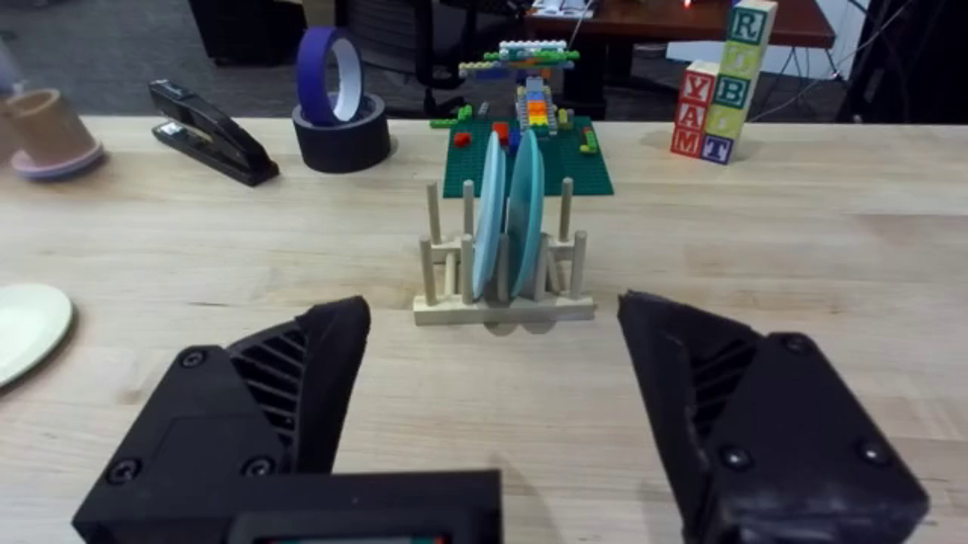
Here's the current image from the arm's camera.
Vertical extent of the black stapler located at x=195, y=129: 6.1 centimetres
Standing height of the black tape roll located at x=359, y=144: 4.7 centimetres
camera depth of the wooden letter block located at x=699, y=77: 52.6 centimetres
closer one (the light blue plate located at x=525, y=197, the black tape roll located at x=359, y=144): the light blue plate
